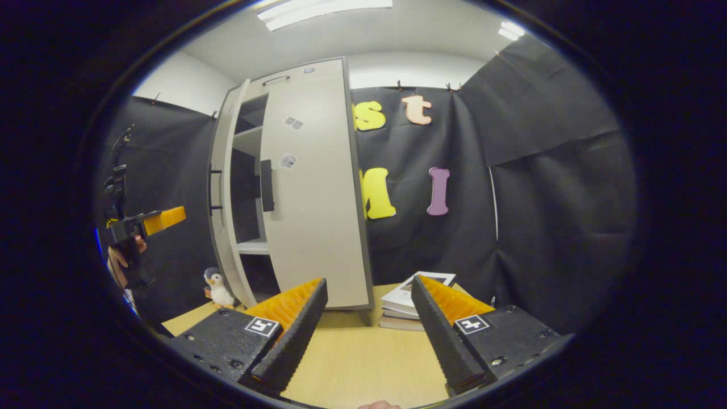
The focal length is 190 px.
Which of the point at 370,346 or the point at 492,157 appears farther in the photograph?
the point at 492,157

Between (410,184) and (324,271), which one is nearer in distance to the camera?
(324,271)

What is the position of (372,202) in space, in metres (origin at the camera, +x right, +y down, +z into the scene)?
(0.042, -0.039, 0.984)

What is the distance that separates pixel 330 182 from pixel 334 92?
33.1 cm

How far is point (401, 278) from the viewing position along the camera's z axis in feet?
3.33

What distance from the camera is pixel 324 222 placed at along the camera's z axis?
0.46 meters

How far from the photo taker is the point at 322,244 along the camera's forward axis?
0.46m

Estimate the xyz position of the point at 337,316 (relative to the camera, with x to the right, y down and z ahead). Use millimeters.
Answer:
(-107, 484, 598)

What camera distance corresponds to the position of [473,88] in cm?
76.3

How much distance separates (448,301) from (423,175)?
37.27 inches

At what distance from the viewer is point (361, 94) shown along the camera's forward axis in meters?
1.00

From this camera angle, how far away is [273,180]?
1.473 ft

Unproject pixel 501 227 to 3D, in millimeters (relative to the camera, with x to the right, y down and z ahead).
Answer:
(812, 125, 849)

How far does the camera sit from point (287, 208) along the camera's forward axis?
454mm

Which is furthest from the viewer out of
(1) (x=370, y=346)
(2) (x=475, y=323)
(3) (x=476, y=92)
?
(3) (x=476, y=92)

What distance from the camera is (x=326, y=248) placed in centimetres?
46.5

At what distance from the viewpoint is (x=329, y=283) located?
468 mm

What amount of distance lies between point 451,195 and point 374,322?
0.83 m

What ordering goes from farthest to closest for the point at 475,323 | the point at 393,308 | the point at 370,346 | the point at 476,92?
the point at 476,92
the point at 393,308
the point at 370,346
the point at 475,323

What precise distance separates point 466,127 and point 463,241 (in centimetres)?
80.1

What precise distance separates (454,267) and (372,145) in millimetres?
973

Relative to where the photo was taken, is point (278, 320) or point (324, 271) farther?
point (324, 271)

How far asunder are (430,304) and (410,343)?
50.8cm
